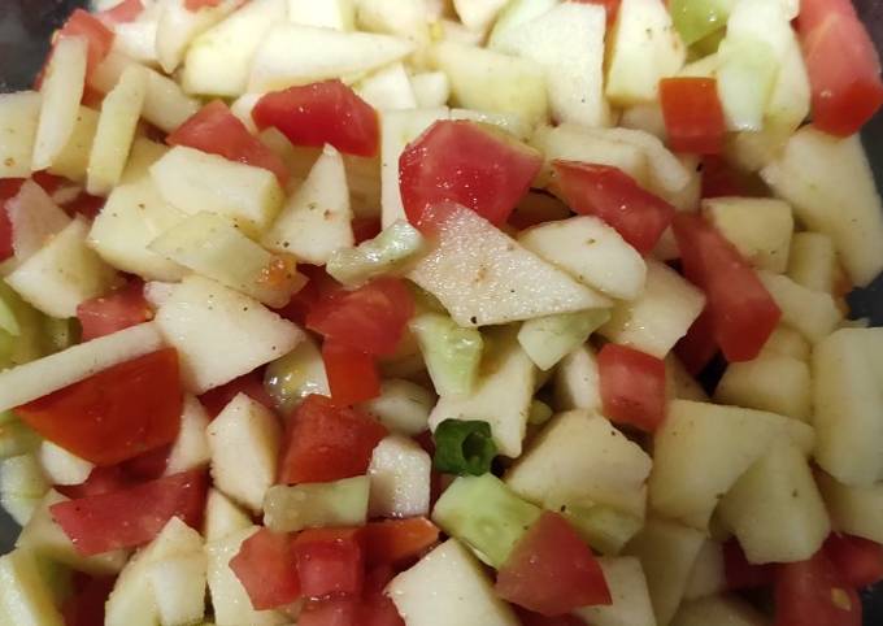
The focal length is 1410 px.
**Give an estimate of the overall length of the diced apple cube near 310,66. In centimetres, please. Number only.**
2.8

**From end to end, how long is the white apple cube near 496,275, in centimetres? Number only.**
2.8

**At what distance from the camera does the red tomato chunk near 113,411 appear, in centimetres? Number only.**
21.8

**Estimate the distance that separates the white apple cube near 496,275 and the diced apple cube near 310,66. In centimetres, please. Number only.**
5.7

